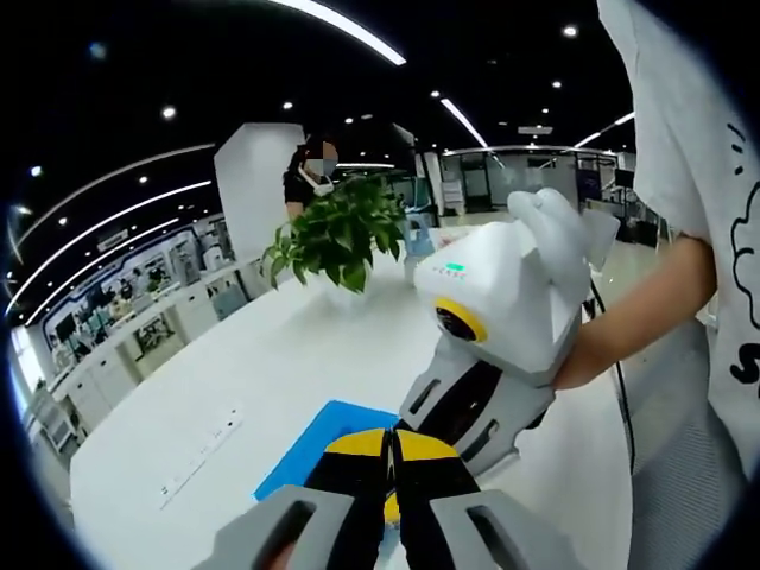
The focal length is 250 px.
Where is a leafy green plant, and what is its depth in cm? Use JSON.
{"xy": [330, 240], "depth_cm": 55.8}
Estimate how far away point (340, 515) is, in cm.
4.5
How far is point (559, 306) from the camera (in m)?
0.090
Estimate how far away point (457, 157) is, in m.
4.764
